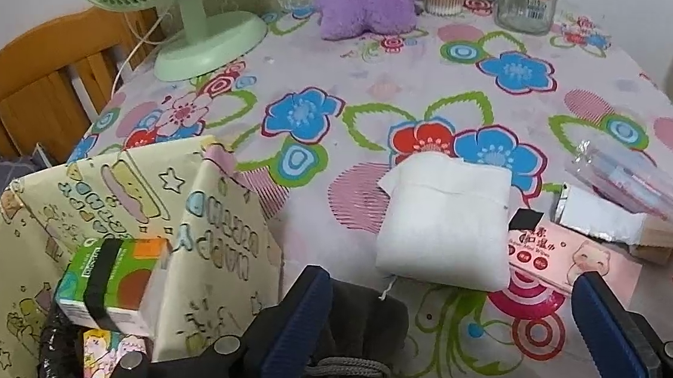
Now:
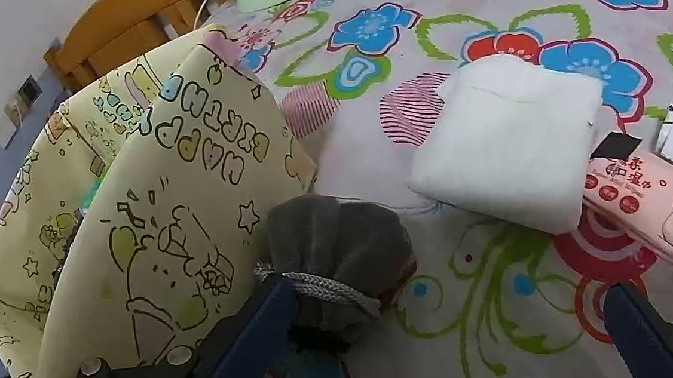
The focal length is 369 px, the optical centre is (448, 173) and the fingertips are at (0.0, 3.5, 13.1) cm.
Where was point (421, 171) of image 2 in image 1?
[386, 255]
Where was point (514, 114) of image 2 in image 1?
[451, 205]
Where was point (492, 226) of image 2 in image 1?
[443, 291]
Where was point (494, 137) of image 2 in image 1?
[439, 225]
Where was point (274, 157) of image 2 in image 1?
[262, 251]
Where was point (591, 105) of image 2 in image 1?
[505, 192]
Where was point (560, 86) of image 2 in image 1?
[481, 178]
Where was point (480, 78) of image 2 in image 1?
[418, 175]
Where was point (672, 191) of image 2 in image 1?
[570, 250]
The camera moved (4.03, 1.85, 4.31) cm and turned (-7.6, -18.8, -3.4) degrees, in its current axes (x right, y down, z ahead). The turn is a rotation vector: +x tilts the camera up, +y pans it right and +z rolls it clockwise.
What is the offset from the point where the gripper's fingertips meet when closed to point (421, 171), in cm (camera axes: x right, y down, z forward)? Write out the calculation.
In image 1: (386, 255)
Lens distortion: small
Corrected for the turn = (386, 255) rotated by (7.6, 18.8, 3.4) degrees = (505, 204)
Disparity in x = 505 - 421 = 84 px
Pixels from centre = 505 - 448 = 57 px
Depth = (focal length * move right - pixels from centre * move ahead) / disparity = (369 * 4.03 - 57 * 4.31) / 84 = (1487.07 - 245.67) / 84 = 1241.4 / 84 = 14.8 cm
Right of the camera = (x - centre x) * depth / focal length = (421 - 448) * 14.8 / 369 = -1.1 cm
Down from the camera = (y - centre y) * depth / focal length = (171 - 173) * 14.8 / 369 = -0.1 cm
Offset = (right, down, depth) - fingertips = (-1.1, -0.1, 14.8) - (0.0, 3.5, 13.1) = (-1.1, -3.6, 1.7) cm
Would the fingertips close on that exact spot? no
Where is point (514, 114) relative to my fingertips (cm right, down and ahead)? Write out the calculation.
In image 1: (451, 205)
Lens distortion: small
Corrected for the turn = (451, 205) rotated by (7.6, 18.8, 3.4) degrees = (576, 160)
Disparity in x = 576 - 514 = 62 px
Pixels from centre = 576 - 448 = 128 px
Depth = (focal length * move right - pixels from centre * move ahead) / disparity = (369 * 4.03 - 128 * 4.31) / 62 = (1487.07 - 551.68) / 62 = 935.39 / 62 = 15.1 cm
Right of the camera = (x - centre x) * depth / focal length = (514 - 448) * 15.1 / 369 = 2.7 cm
Down from the camera = (y - centre y) * depth / focal length = (114 - 173) * 15.1 / 369 = -2.4 cm
Offset = (right, down, depth) - fingertips = (2.7, -2.4, 15.1) - (0.0, 3.5, 13.1) = (2.7, -5.9, 2.0) cm
Would the fingertips close on that exact spot? no
